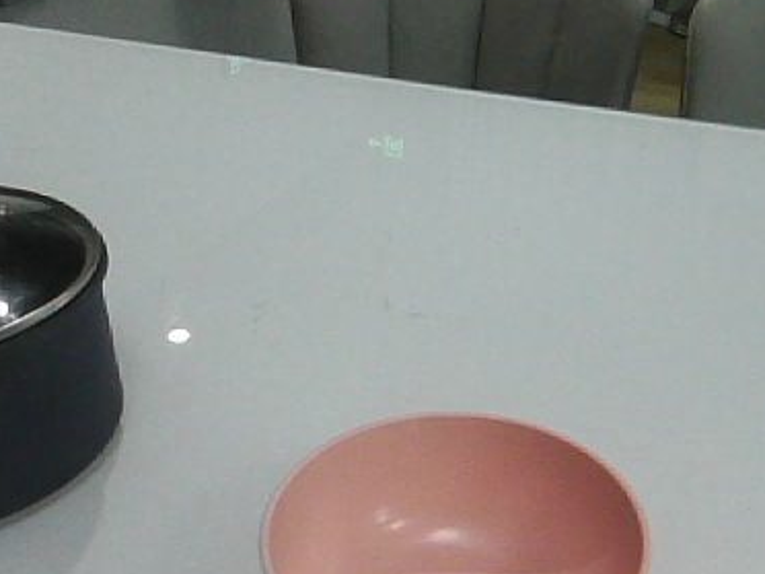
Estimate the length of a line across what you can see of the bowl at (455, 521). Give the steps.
True size: about 13.2 cm
Opposite edges: (266, 515), (646, 563)
Apparent size = sqrt((646 - 266)^2 + (563 - 515)^2) = 383 px
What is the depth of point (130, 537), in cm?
43.1
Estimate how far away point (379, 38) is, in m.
1.291
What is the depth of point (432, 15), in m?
1.282
